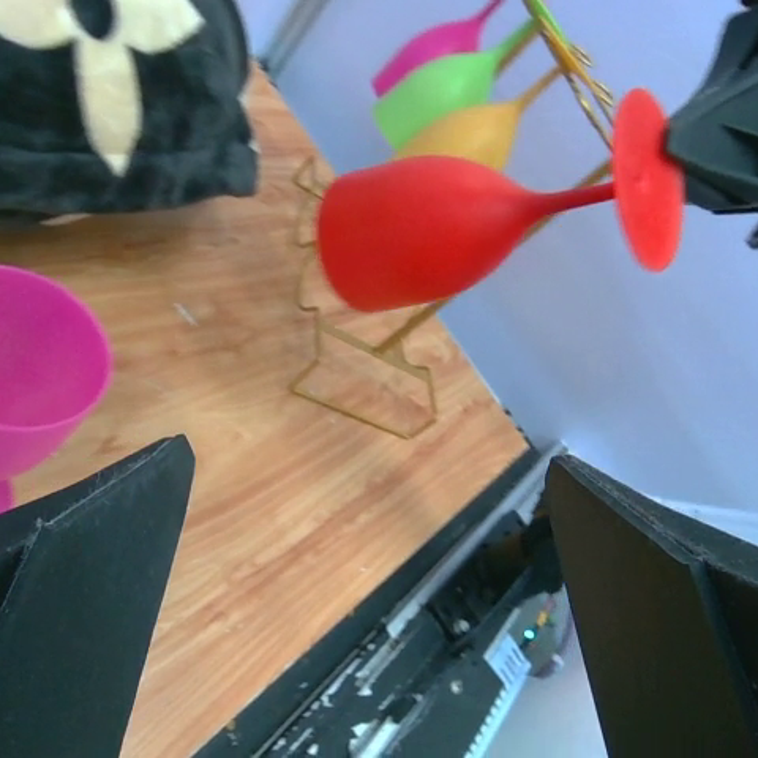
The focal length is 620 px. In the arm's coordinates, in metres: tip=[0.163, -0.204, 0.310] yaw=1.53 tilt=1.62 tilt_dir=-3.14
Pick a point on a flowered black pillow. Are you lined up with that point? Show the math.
Flowered black pillow: pixel (73, 106)
Where the gripper would land if it went straight down: (29, 724)
Offset right in the picture ≈ -0.129 m, after correcting for the viewing angle (in raw pixels, the point is right of the landing spot)
Offset up in the picture ≈ 0.275 m
Picture right, in the arm's axes = (cos(yaw), sin(yaw)) = (cos(1.53), sin(1.53)) = (0.041, 0.999)
Picture up, in the arm's axes = (-sin(yaw), cos(yaw)) = (-0.999, 0.041)
Move = offset right × picture right + offset up × picture up = -0.129 × (0.041, 0.999) + 0.275 × (-0.999, 0.041) = (-0.280, -0.118) m
Target = tip + move = (0.163, -0.204) + (-0.280, -0.118) = (-0.117, -0.322) m
Length of the move = √((-0.280)² + (-0.118)²) = 0.304 m
Lined up (within 0.02 m)? 0.304 ≥ 0.02, so no
